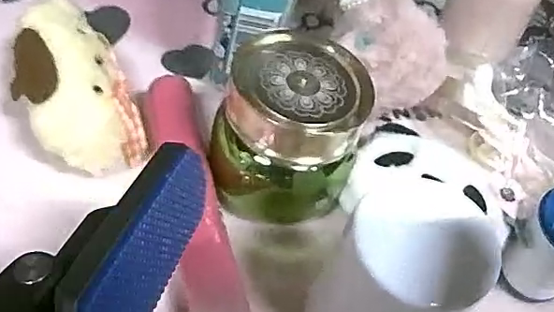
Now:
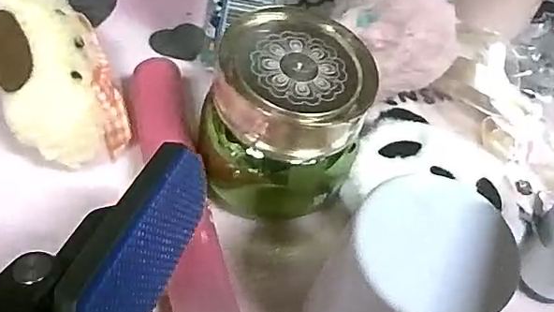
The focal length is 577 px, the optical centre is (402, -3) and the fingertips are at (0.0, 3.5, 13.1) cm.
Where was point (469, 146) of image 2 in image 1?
[457, 157]
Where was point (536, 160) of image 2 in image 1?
[520, 172]
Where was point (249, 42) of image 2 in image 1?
[258, 61]
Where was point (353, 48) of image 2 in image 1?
[351, 67]
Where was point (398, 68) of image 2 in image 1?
[392, 87]
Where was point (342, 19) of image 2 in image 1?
[342, 41]
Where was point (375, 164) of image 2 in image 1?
[371, 172]
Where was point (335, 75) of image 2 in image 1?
[336, 91]
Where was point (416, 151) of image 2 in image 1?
[409, 160]
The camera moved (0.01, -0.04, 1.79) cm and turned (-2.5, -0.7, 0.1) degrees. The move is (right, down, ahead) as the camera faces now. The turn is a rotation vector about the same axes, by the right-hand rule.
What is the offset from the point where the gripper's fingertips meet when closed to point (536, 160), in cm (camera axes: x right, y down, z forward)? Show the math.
Match in image 1: (520, 172)
Lens distortion: too large to triangulate
Depth ≈ 21.0 cm
Right of the camera ≈ 5.1 cm
Down from the camera ≈ 6.2 cm
From the fingertips = (right, down, depth) - fingertips = (5.1, 6.2, 21.0) - (0.0, 3.5, 13.1) = (5.1, 2.7, 7.9) cm
If I closed now, would that point be between the fingertips? no
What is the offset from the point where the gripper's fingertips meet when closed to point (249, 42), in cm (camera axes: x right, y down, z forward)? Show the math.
Match in image 1: (258, 61)
Lens distortion: small
With the camera's turn undone = (258, 61) rotated by (2.5, 0.7, -0.1) degrees = (266, 36)
Disparity in x = 266 - 249 = 17 px
Pixels from centre = 266 - 402 = -136 px
Depth = (focal length · move right - pixels from centre · move ahead) / disparity = (577 · 0.01 - (-136) · 1.79) / 17 = (5.77 - (-243.44)) / 17 = 249.21 / 17 = 14.7 cm
Right of the camera = (x - centre x) · depth / focal length = (249 - 402) · 14.7 / 577 = -3.9 cm
Down from the camera = (y - centre y) · depth / focal length = (42 - (-3)) · 14.7 / 577 = 1.1 cm
From the fingertips = (right, down, depth) - fingertips = (-3.9, 1.1, 14.7) - (0.0, 3.5, 13.1) = (-3.9, -2.4, 1.6) cm
If I closed now, would that point be between the fingertips? no
